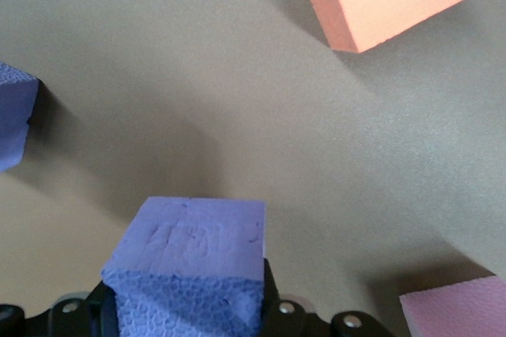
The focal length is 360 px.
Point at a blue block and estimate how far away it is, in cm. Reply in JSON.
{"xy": [185, 268], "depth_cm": 12.7}
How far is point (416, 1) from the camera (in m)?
0.129
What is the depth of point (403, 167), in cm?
20.6
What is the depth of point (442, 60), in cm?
18.6
